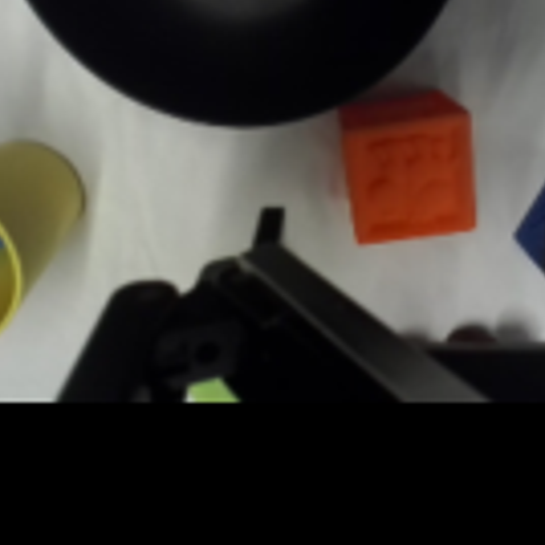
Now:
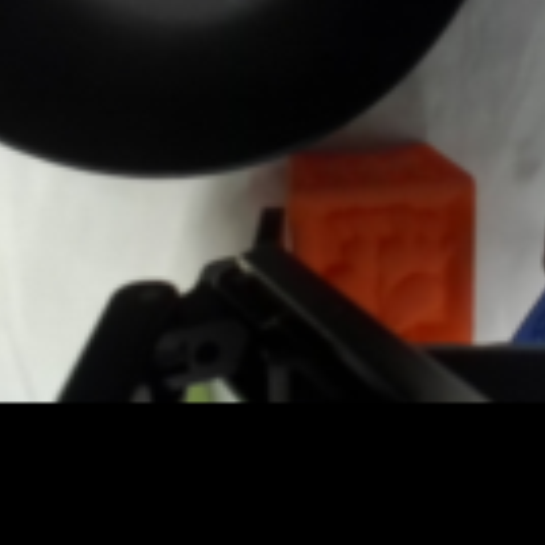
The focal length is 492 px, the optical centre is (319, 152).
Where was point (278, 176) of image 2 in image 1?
[331, 121]
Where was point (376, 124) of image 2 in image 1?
[400, 78]
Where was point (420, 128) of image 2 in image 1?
[433, 78]
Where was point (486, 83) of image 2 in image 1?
[481, 40]
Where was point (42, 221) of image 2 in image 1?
[163, 167]
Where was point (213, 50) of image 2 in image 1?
[277, 34]
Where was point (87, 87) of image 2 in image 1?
[197, 69]
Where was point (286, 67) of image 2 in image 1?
[332, 42]
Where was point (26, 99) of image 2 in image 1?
[165, 81]
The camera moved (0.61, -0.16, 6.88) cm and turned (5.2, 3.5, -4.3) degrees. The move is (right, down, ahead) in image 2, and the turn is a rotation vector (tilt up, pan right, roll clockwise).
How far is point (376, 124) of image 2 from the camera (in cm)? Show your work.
Same point in image 1: (400, 78)
Lens distortion: small
Corrected for the turn = (400, 78) rotated by (-5.2, -3.5, 4.3) degrees = (372, 129)
Disparity in y = 129 − 124 = 5 px, too small to triangulate
Depth by eye ≈ 19.1 cm
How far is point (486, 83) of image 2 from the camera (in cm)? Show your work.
Same point in image 1: (481, 40)
Lens distortion: small
Corrected for the turn = (481, 40) rotated by (-5.2, -3.5, 4.3) degrees = (452, 99)
Disparity in x = 452 − 486 = -34 px
Pixels from centre = 452 − 319 = 133 px
Depth = (focal length × move right − pixels from centre × move ahead) / disparity = (492 × 0.61 − 133 × 6.88) / (-34) = (300.12 − 915.04) / (-34) = -614.92 / (-34) = 18.1 cm
